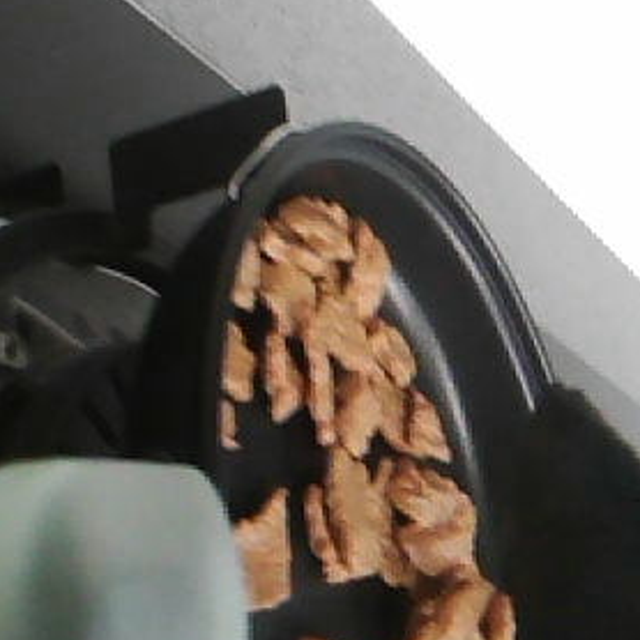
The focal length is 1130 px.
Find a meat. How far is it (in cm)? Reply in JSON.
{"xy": [263, 546], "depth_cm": 21.0}
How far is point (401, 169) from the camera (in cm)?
26.6
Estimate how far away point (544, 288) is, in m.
0.603
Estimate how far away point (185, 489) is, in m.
0.121
